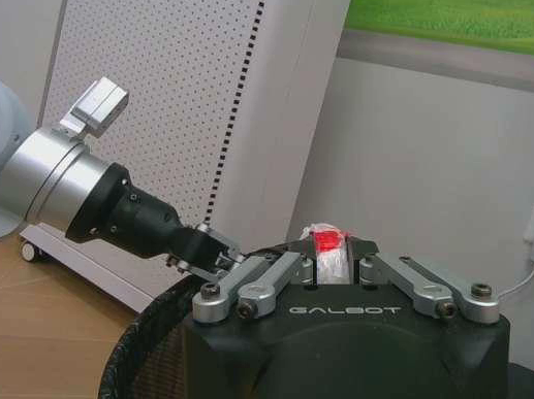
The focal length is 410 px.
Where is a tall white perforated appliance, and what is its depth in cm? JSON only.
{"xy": [209, 8], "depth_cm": 70.6}
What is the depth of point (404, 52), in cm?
108.4
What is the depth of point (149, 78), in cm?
76.3
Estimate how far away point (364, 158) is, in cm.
112.4
